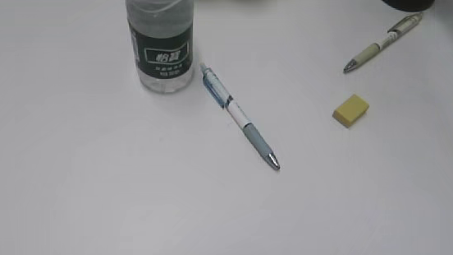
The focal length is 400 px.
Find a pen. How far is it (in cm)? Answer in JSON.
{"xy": [217, 89], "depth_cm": 42.1}
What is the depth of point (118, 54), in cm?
44.5
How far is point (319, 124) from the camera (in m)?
0.42
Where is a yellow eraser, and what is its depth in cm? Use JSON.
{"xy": [354, 106], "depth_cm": 41.9}
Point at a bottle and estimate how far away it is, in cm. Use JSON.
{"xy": [160, 23], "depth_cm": 33.6}
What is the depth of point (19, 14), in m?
0.46
